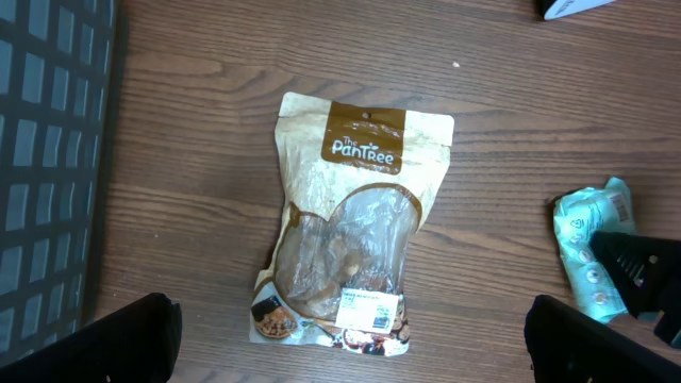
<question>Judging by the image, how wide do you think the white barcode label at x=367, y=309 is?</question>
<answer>4.8 centimetres</answer>
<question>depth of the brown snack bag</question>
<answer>29.7 centimetres</answer>
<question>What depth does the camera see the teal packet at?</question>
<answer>32.1 centimetres</answer>
